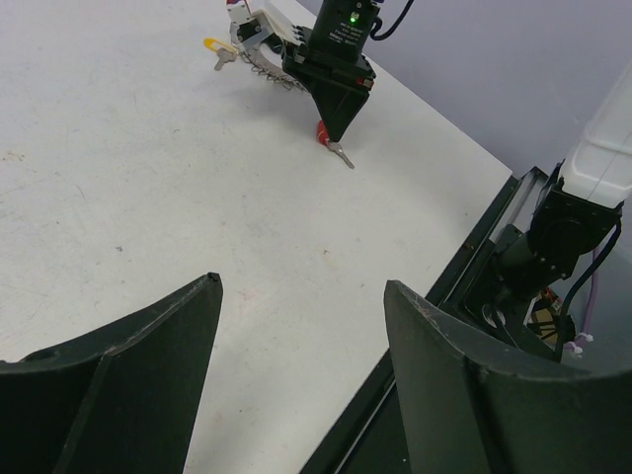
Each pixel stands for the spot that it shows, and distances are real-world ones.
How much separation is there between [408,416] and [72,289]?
10.67 inches

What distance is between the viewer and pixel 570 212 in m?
0.37

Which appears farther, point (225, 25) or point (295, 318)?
point (225, 25)

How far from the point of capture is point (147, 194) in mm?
359

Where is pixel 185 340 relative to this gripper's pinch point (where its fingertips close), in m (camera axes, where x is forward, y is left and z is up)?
(-0.038, 0.032, -0.011)

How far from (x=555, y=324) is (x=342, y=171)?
31.7 cm

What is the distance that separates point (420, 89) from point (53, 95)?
0.59 metres

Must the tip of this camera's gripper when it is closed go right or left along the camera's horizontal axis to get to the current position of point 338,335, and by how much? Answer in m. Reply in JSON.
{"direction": "right", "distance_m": 0.027}

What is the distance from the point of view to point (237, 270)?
1.139ft

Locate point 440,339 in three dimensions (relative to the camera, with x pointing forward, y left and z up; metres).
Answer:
(0.088, -0.029, -0.022)

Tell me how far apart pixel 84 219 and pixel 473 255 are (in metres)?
0.42

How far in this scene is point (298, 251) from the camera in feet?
1.26

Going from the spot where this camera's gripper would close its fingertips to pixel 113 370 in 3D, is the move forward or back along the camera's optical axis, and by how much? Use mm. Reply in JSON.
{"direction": "back", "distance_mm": 77}

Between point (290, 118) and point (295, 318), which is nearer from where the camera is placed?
point (295, 318)

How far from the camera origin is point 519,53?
604 millimetres

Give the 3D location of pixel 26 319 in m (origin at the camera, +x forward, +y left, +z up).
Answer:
(0.264, 0.198, -0.054)

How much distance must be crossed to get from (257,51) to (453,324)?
0.57m

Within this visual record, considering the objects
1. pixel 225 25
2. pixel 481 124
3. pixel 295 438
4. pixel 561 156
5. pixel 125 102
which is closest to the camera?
pixel 295 438

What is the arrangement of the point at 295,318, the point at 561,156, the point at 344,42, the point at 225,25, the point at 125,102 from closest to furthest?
1. the point at 295,318
2. the point at 344,42
3. the point at 125,102
4. the point at 225,25
5. the point at 561,156

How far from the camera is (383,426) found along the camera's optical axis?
1.028 ft

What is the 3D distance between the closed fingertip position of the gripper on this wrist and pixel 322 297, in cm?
21.7

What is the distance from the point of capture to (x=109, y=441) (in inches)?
2.85

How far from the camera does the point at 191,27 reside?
548 mm

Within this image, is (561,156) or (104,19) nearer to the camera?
(104,19)

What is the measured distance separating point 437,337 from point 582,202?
1.148 ft

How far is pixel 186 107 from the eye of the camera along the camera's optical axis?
0.45 meters

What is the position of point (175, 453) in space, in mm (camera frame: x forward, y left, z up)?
(106, 38, -59)
